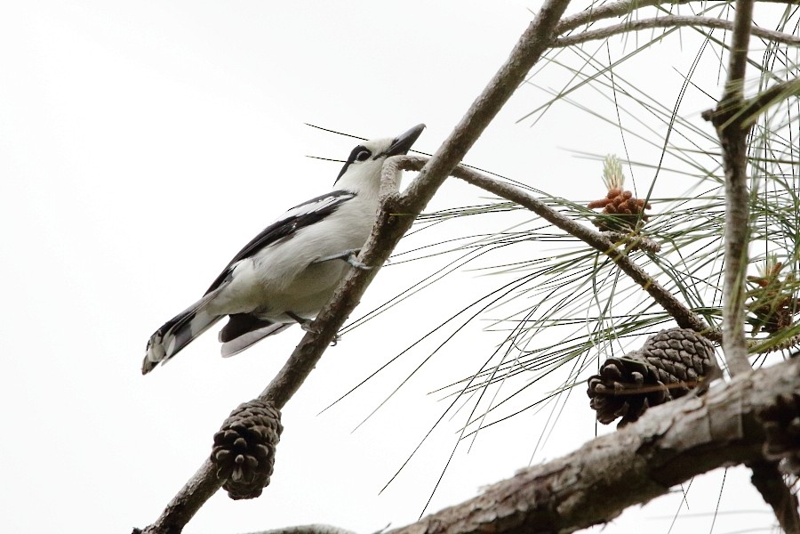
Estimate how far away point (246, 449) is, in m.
7.884
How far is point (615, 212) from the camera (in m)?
7.876
